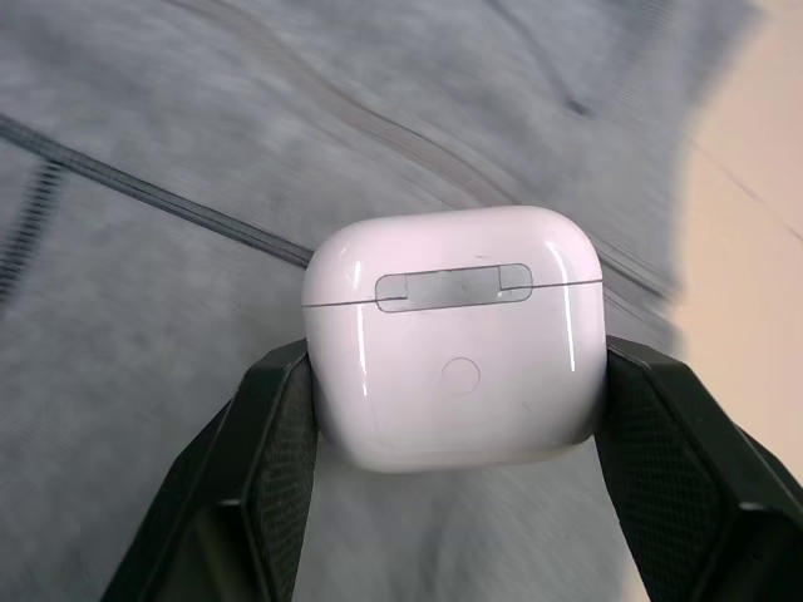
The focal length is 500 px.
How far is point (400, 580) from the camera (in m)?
0.110
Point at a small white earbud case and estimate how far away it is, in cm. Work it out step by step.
Position in the image: (456, 322)
Edges: (309, 351), (604, 326)
Apparent span = √((604 − 309)² + (351 − 326)²) = 296 px
Actual span ≈ 5.1 cm
Distance from the camera = focal length × actual span ÷ apparent span = 500 × 5.1 ÷ 296 = 8.6 cm
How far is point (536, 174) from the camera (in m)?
0.161
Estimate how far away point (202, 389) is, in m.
0.109
